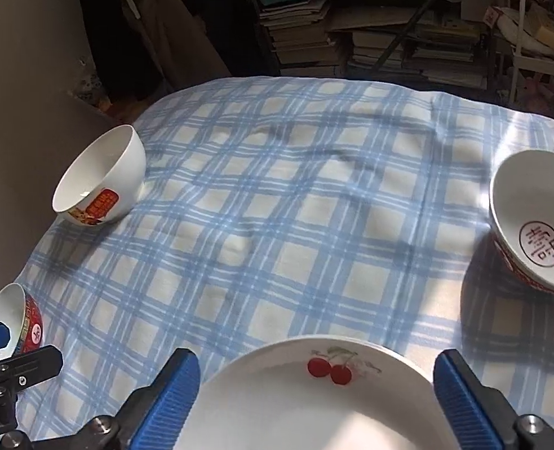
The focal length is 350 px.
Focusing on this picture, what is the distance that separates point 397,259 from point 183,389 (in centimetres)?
19.2

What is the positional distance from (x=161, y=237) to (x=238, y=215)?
0.082 meters

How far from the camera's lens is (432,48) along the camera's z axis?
0.839 metres

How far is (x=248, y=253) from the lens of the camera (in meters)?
0.290

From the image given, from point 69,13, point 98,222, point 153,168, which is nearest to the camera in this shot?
point 98,222

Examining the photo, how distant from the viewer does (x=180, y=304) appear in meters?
0.288

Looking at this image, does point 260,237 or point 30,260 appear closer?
point 260,237

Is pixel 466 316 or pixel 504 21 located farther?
pixel 504 21

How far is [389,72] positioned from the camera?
93.9 centimetres

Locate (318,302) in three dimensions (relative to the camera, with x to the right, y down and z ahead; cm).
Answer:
(3.0, 5.6, 24.8)

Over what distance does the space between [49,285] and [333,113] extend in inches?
15.93

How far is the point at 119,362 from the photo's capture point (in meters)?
0.274

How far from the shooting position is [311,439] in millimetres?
190

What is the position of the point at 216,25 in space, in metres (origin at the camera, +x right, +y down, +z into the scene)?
(-0.213, -0.658, 1.004)

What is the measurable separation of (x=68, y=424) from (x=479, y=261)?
0.391m

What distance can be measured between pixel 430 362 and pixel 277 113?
321 millimetres

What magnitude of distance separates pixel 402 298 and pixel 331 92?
0.277 metres

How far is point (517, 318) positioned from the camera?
0.191 m

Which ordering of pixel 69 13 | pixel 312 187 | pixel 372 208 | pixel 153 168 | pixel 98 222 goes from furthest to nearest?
pixel 69 13 > pixel 153 168 > pixel 98 222 > pixel 312 187 > pixel 372 208

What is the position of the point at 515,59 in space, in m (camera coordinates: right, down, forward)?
(0.505, -0.384, 0.568)

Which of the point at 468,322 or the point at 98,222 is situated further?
the point at 98,222

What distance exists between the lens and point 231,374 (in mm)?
216

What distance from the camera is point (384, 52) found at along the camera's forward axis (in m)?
0.810
